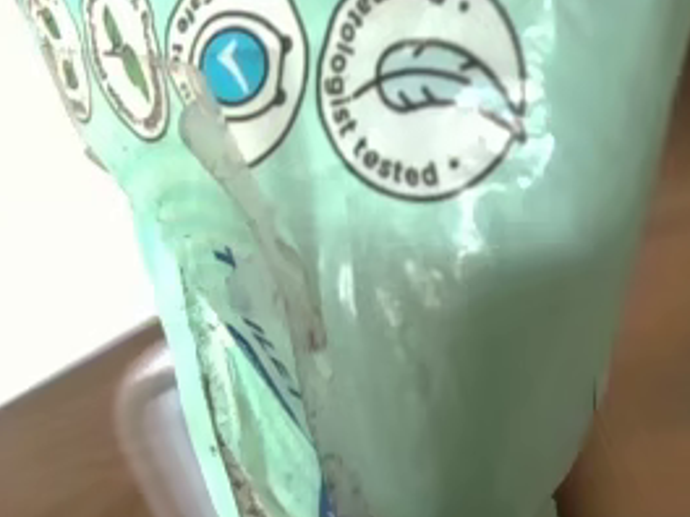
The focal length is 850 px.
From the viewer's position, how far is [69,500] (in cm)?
46.1

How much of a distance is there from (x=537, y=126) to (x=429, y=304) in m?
0.017

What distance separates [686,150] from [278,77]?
0.208 metres

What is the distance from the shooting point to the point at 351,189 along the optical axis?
0.073 metres

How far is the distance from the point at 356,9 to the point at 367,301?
24 mm

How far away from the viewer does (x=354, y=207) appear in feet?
0.239

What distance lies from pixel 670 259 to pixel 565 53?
0.198 m

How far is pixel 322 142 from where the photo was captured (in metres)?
0.073

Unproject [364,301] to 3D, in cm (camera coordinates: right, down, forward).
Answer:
(0.2, 0.4, 7.3)

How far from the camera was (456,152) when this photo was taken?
0.070m

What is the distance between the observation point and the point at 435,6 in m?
0.069

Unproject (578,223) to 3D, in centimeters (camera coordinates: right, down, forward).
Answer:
(2.0, -0.3, 7.1)

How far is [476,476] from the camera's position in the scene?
2.83 inches

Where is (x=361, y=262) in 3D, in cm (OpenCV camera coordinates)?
(0.2, 0.0, 7.3)

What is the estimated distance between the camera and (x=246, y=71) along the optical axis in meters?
0.077

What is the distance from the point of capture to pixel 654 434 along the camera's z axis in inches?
9.62
